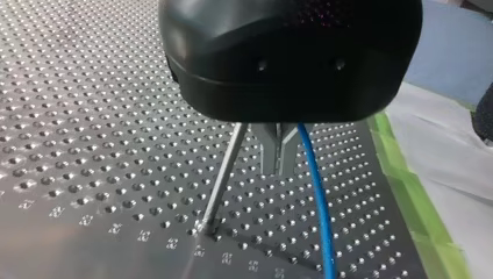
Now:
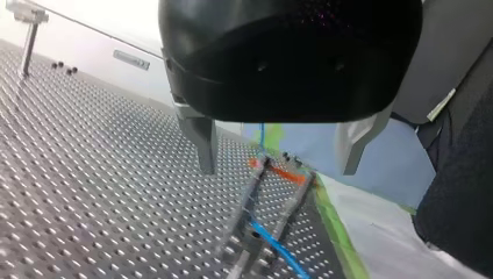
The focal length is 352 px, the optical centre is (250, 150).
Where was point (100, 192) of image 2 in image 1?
[145, 82]
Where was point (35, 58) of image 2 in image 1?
out of view
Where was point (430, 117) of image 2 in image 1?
out of view
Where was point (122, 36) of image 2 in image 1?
out of view
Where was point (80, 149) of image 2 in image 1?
[126, 46]
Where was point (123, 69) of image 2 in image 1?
out of view
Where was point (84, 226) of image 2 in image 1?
[131, 108]
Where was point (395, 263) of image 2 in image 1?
[441, 153]
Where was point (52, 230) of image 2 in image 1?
[104, 110]
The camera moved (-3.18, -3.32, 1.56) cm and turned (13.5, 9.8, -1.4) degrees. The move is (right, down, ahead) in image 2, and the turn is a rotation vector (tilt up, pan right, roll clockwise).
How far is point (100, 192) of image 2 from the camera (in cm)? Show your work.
Match in image 1: (145, 82)
Lens distortion: small
Corrected for the turn = (145, 82) rotated by (-13.5, -9.8, 1.4) degrees = (79, 161)
Parallax in y = 161 − 192 = -31 px
Pixels from centre = 161 − 150 = 11 px
Depth = (focal length × move down − pixels from centre × move ahead) / parallax = (352 × (-3.32) − 11 × 1.56) / (-31) = (-1168.64 − 17.16) / (-31) = -1185.8 / (-31) = 38.3 cm
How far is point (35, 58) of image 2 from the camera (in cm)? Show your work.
Match in image 1: out of view, so can't triangulate
Estimated depth ≈ 71.3 cm
